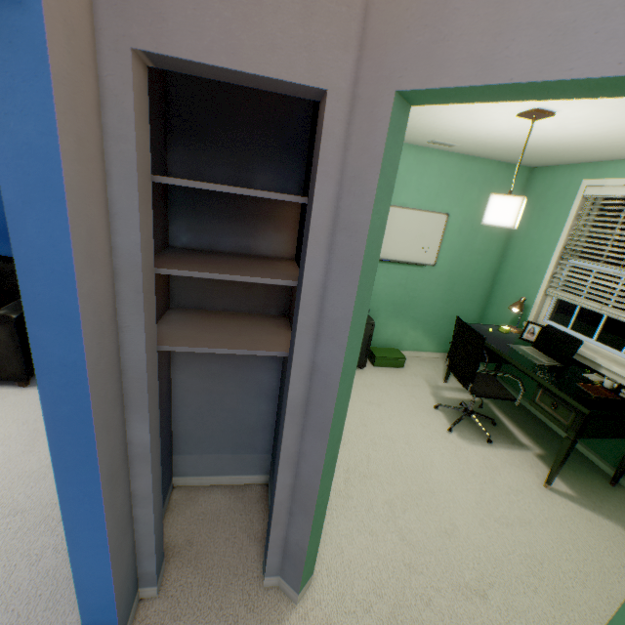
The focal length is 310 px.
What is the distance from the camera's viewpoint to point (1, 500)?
176 centimetres

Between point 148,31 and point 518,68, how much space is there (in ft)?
2.74

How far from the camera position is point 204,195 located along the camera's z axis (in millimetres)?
1426

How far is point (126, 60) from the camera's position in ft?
2.48

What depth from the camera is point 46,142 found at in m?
0.63

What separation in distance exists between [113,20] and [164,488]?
6.55ft

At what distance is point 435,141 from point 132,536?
360 centimetres

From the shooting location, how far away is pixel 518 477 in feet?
8.08

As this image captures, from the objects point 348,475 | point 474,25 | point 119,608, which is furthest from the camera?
point 348,475

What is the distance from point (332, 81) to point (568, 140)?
99.7 inches

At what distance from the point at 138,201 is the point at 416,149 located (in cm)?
327

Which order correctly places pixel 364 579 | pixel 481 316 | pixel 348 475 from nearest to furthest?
pixel 364 579 → pixel 348 475 → pixel 481 316

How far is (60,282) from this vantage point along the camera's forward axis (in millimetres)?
729

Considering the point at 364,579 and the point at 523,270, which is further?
the point at 523,270

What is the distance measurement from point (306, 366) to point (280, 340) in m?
0.30

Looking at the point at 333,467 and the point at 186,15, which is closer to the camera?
the point at 186,15

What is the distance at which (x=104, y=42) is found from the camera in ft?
2.42

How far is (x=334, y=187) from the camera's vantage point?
36.7 inches

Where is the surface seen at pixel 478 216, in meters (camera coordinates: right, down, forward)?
(1.97, -1.14, 3.71)

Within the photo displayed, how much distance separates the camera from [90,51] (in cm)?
72

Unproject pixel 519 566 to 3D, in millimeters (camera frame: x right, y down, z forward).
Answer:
(1195, 1472, 1809)

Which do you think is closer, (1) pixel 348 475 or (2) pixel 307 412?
(2) pixel 307 412

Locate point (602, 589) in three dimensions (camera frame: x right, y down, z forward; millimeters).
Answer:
(1626, 1555, 1755)
